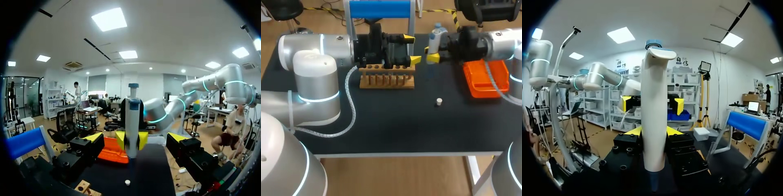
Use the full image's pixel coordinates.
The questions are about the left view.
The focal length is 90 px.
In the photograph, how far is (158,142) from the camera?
5.269 ft

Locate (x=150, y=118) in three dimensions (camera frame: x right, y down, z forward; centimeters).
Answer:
(7.5, 7.9, 40.6)

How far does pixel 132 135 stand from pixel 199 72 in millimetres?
5214

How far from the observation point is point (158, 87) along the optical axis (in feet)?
16.896

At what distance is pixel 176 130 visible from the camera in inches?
93.45

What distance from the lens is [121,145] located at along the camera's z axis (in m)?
0.149

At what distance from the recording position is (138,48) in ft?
7.865

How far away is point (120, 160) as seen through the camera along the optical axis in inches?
16.10

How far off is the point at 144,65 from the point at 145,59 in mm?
378

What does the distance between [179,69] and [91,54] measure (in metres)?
4.164

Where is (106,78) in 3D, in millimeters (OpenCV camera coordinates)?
(-1877, -1629, 5527)

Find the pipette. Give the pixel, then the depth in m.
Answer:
(132, 122), 0.141 m

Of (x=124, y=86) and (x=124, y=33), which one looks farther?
(x=124, y=86)

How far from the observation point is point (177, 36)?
148.1 cm

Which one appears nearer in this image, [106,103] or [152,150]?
[152,150]

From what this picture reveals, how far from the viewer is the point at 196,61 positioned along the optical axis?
2.632m

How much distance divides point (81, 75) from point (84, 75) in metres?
0.260
